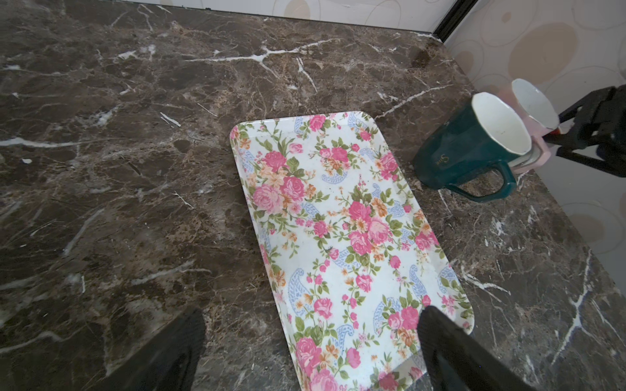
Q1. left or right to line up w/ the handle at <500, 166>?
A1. right

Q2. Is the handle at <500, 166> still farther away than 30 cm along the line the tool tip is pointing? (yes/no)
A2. no

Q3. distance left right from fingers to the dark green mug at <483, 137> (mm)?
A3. right 190

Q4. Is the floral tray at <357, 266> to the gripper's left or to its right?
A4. right

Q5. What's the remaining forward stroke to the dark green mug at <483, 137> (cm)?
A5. 17.4

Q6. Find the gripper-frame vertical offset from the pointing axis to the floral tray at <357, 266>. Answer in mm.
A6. down 90

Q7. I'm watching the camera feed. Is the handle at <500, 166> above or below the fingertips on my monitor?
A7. above

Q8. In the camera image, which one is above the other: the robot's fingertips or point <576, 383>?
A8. the robot's fingertips

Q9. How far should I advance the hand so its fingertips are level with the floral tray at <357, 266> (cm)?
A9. 12.5

